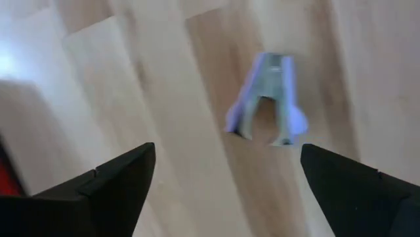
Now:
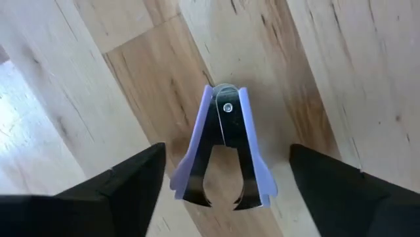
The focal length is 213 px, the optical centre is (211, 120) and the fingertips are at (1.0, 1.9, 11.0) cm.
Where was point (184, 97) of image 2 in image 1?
[240, 60]
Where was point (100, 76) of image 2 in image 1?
[179, 36]
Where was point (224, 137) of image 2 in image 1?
[268, 91]
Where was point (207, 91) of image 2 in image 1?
[260, 56]
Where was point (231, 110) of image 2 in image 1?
[277, 71]
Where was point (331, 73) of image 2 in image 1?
[352, 54]
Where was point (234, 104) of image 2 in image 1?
[280, 67]
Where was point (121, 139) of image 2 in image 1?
[184, 89]
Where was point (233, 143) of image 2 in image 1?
[275, 96]
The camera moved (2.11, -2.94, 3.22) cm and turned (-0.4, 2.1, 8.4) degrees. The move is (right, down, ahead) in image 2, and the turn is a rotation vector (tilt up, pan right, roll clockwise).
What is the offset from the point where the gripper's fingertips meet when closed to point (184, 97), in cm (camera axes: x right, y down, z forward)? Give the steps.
Same point in image 1: (240, 60)
Lens distortion: small
Corrected for the turn = (240, 60) rotated by (0.4, -2.1, -8.4) degrees = (223, 56)
Disparity in y = 56 - 97 = -41 px
Pixels from centre = 56 - 120 = -64 px
Depth = (focal length * move down - pixels from centre * move ahead) / disparity = (213 * (-2.94) - (-64) * 3.22) / (-41) = (-626.22 - (-206.08)) / (-41) = -420.14 / (-41) = 10.2 cm
Right of the camera = (x - centre x) * depth / focal length = (184 - 211) * 10.2 / 213 = -1.3 cm
Down from the camera = (y - centre y) * depth / focal length = (97 - 120) * 10.2 / 213 = -1.1 cm
From the fingertips = (right, down, depth) - fingertips = (-1.3, -1.1, 10.2) - (1.0, 1.9, 11.0) = (-2.3, -3.0, -0.8) cm
Between the fingers? no
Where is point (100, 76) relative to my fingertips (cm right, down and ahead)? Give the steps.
Same point in image 1: (179, 36)
Lens distortion: small
Corrected for the turn = (179, 36) rotated by (0.4, -2.1, -8.4) degrees = (159, 40)
Disparity in x = 159 - 100 = 59 px
Pixels from centre = 159 - 211 = -52 px
Depth = (focal length * move right - pixels from centre * move ahead) / disparity = (213 * 2.11 - (-52) * 3.22) / 59 = (449.43 - (-167.44)) / 59 = 616.87 / 59 = 10.5 cm
Right of the camera = (x - centre x) * depth / focal length = (100 - 211) * 10.5 / 213 = -5.5 cm
Down from the camera = (y - centre y) * depth / focal length = (76 - 120) * 10.5 / 213 = -2.2 cm
From the fingertips = (right, down, depth) - fingertips = (-5.5, -2.2, 10.5) - (1.0, 1.9, 11.0) = (-6.5, -4.1, -0.5) cm
Between the fingers? no
